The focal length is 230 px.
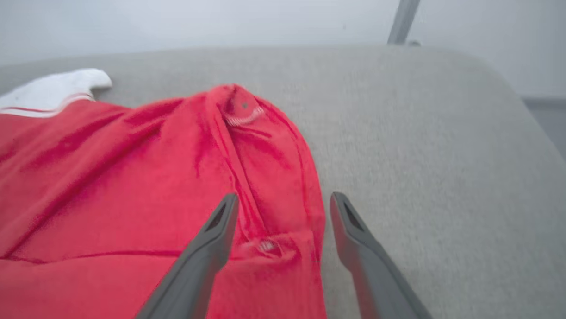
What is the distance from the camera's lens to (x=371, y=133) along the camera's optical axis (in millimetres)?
248

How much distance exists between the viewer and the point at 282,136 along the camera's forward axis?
22.8 centimetres

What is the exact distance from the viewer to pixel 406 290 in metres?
0.061

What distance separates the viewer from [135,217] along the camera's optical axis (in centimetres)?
19.6

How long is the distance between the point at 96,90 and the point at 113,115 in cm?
11.2

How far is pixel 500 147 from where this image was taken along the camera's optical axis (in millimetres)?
247

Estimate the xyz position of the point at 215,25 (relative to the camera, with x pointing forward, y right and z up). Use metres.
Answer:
(0.483, -0.144, 0.287)

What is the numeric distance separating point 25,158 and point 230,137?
21.1 centimetres

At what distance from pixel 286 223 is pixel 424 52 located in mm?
353

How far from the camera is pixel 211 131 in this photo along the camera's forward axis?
8.84 inches

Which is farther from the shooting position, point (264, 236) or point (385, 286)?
point (264, 236)

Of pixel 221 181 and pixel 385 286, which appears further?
pixel 221 181

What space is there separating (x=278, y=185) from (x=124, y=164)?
15.3cm

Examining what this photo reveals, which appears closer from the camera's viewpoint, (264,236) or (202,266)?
(202,266)

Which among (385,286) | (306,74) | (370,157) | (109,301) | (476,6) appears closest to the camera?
(385,286)

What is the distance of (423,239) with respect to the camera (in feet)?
0.620

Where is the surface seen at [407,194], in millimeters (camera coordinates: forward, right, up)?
(210, 114, -32)

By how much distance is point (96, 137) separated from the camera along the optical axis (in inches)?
8.88

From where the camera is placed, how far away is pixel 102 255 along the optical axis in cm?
17.9

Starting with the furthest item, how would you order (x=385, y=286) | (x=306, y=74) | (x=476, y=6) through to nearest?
(x=476, y=6) → (x=306, y=74) → (x=385, y=286)

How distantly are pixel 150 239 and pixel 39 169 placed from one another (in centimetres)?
14.7

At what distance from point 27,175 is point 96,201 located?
3.31 inches

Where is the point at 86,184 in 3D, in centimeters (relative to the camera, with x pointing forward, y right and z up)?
(20.7, -18.5, -2.4)
